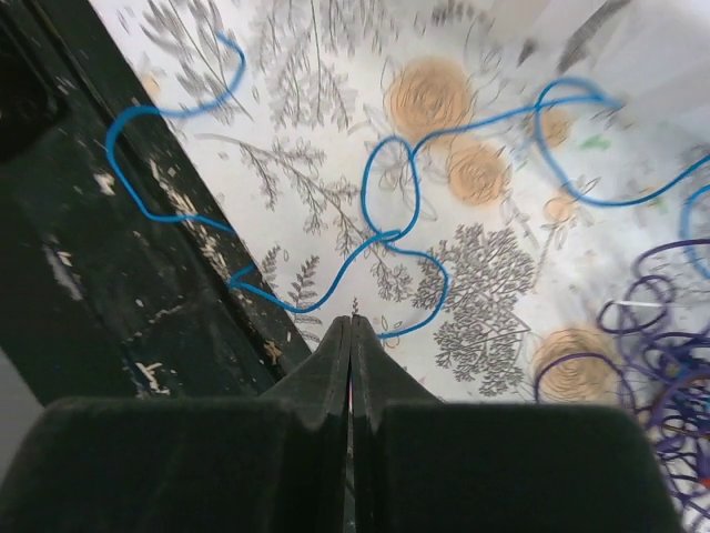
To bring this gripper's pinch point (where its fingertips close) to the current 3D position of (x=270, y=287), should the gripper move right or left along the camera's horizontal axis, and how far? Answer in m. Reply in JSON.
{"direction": "left", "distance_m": 0.042}

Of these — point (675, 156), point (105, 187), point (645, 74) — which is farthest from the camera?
point (105, 187)

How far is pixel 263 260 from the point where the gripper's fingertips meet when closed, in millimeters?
86

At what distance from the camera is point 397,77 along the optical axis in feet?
0.674

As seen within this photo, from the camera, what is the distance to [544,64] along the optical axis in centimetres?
20.1

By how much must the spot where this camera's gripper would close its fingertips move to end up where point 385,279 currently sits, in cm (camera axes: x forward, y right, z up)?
(6.7, 1.6, 1.5)

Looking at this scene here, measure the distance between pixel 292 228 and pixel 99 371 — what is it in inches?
5.14

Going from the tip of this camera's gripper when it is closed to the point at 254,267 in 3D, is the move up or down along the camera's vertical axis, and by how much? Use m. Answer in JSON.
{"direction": "up", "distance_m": 0.021}

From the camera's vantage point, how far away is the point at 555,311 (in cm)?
21.2

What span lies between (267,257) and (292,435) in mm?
183

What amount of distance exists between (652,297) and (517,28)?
0.467 feet

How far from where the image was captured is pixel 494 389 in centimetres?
21.8

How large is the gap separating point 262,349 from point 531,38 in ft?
0.649

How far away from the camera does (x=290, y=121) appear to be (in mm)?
211

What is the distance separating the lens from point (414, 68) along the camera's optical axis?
0.205 meters

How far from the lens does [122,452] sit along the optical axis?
0.031m

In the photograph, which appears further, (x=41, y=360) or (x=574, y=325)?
(x=41, y=360)

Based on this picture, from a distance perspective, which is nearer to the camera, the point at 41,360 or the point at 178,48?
the point at 178,48

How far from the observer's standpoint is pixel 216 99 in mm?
212

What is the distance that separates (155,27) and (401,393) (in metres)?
0.219

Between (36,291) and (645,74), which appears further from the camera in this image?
(36,291)

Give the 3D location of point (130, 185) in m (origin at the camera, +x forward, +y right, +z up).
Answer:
(0.225, -0.117, 0.044)

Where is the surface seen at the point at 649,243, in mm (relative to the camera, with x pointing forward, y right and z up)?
(206, 141, 13)

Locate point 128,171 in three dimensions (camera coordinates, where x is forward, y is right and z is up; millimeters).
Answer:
(225, -118, 52)

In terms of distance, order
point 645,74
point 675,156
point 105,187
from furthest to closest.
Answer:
point 105,187 > point 675,156 > point 645,74

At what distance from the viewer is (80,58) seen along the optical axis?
0.218 meters

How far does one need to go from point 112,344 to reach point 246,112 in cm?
14.0
